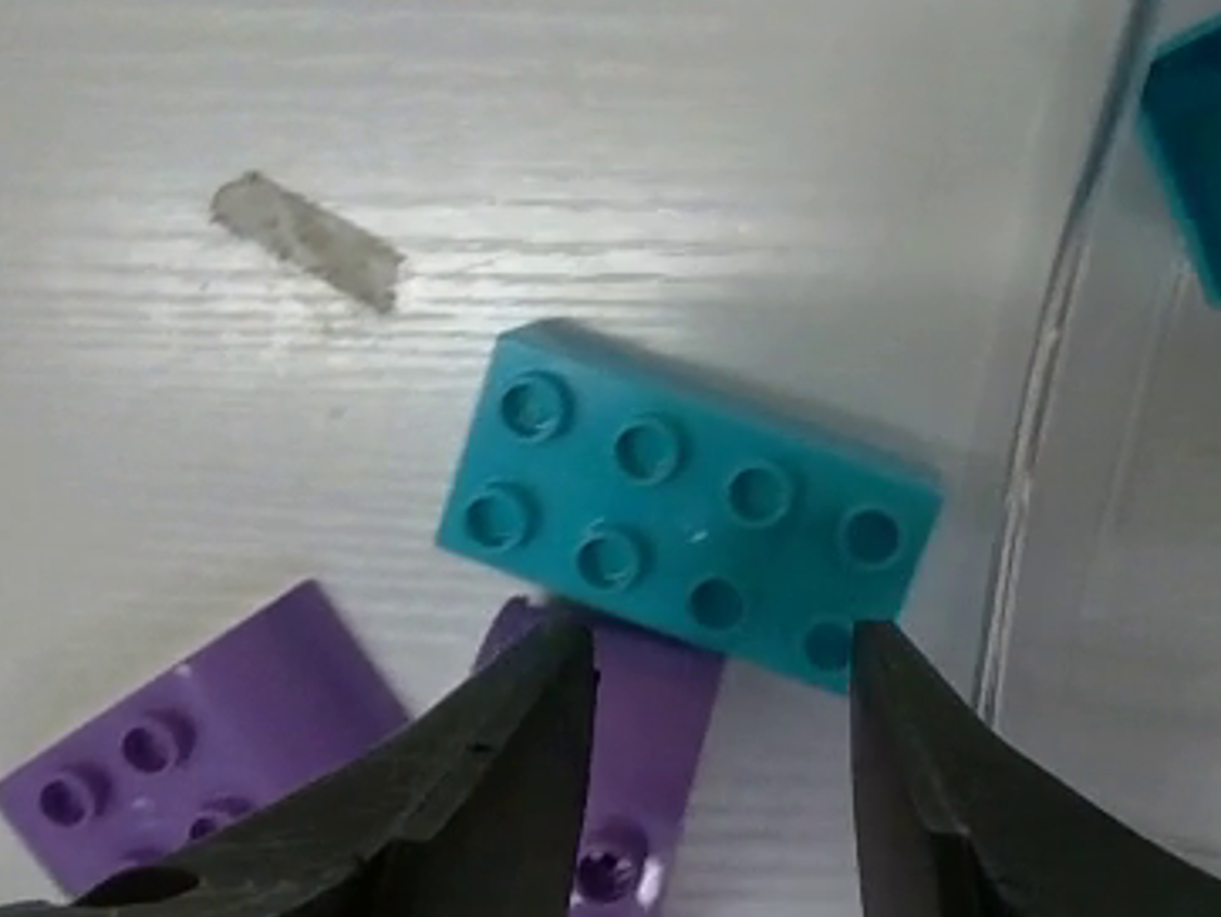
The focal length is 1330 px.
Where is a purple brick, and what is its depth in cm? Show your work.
Position in the image: (278, 699)
Opposite edges: (39, 859), (358, 651)
Apparent size = sqrt((358 - 39)^2 + (859 - 651)^2) = 381 px
True size: about 5.5 cm
Distance = focal length * true size / apparent size = 1330 * 5.5 / 381 = 19.2 cm
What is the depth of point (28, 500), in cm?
20.5
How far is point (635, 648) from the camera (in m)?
0.176
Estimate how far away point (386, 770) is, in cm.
9.8
